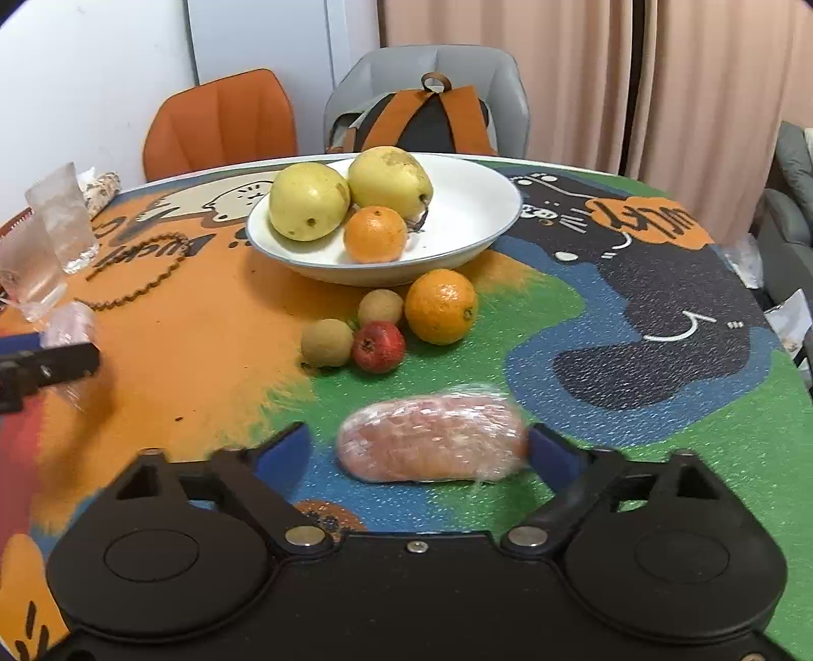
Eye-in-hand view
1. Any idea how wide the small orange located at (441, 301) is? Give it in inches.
1.4 in
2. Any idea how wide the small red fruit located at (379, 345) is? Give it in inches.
1.0 in
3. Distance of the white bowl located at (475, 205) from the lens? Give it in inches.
11.6 in
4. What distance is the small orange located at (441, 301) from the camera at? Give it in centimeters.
18.6 cm
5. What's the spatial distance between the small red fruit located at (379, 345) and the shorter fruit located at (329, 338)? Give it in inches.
1.1 in
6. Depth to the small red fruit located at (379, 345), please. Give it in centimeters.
18.1 cm
